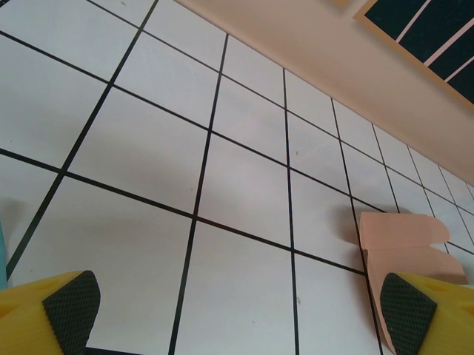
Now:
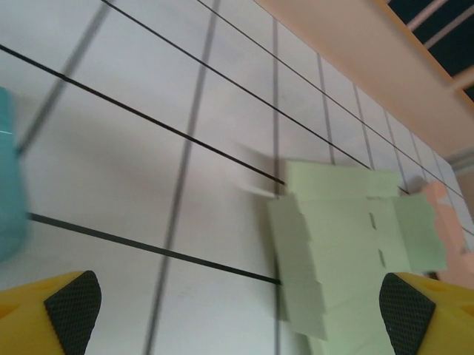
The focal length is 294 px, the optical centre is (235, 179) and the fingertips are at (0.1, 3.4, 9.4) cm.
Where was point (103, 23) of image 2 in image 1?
[103, 102]
